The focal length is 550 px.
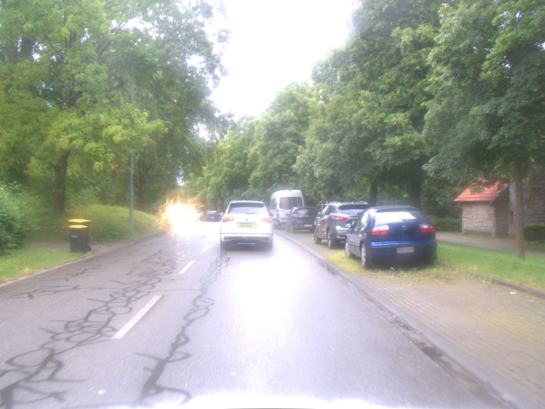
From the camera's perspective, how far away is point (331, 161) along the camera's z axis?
2816 centimetres

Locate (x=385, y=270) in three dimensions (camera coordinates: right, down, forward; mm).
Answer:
(2548, 1409, 12458)

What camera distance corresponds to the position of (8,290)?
410 inches

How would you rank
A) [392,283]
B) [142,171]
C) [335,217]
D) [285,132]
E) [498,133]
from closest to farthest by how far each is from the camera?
[392,283] → [498,133] → [335,217] → [142,171] → [285,132]

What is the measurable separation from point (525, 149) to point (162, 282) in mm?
12305

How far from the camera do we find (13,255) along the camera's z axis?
15186 millimetres

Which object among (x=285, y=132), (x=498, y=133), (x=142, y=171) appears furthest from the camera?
(x=285, y=132)

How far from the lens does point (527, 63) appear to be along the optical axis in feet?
53.9

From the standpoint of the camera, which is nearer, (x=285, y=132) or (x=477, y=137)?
(x=477, y=137)

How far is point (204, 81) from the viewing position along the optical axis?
21.4 meters

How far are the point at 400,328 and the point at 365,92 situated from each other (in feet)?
67.6

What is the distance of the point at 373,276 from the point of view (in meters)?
11.4

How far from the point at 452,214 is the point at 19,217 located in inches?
1570

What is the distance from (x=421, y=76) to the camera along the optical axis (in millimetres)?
25733

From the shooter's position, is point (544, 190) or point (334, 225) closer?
point (334, 225)

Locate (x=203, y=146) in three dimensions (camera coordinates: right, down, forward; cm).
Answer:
(-522, -418, 4165)

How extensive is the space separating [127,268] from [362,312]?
24.0 ft

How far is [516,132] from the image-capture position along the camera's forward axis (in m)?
16.0

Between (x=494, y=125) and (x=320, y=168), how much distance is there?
35.5 feet

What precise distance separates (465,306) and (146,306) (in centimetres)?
468

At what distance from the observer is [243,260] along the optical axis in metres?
14.8

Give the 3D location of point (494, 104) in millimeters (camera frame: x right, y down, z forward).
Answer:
(6594, -2824, 16365)

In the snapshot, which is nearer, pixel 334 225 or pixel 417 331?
pixel 417 331
